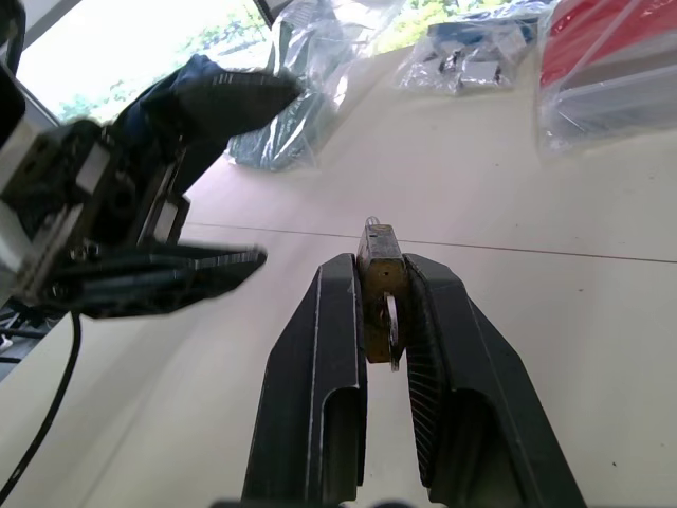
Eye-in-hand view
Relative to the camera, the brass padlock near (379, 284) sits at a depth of 3 inches.
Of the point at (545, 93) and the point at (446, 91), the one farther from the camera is the point at (446, 91).
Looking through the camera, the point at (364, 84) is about 21 inches away.
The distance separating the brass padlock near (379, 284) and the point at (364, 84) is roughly 20 inches.
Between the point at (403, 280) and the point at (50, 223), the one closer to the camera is the point at (403, 280).
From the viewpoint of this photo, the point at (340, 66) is 21 inches away.
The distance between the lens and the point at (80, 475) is 13 inches.
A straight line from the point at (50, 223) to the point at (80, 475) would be 11 inches long.
